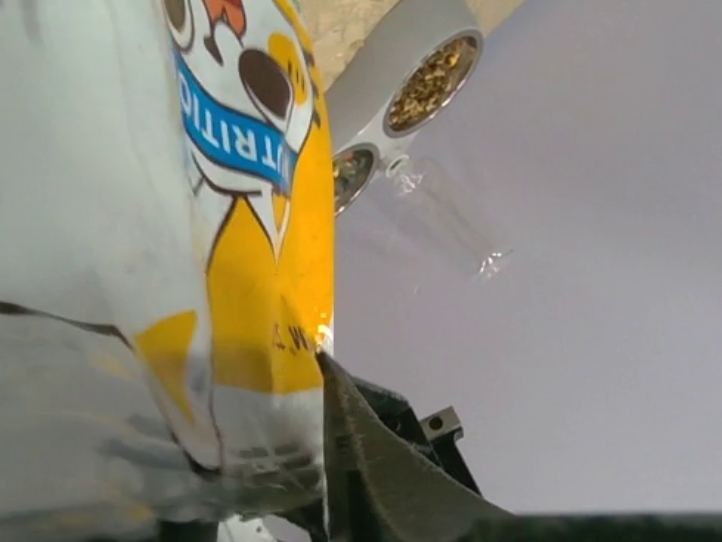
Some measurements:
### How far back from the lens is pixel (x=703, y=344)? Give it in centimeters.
71

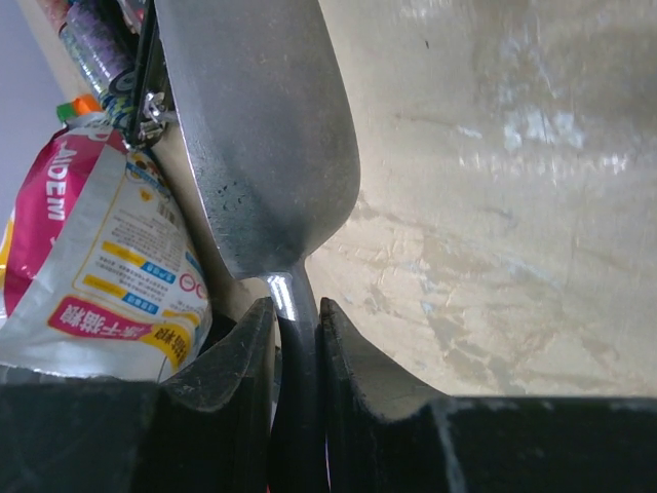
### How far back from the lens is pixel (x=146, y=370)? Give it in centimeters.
35

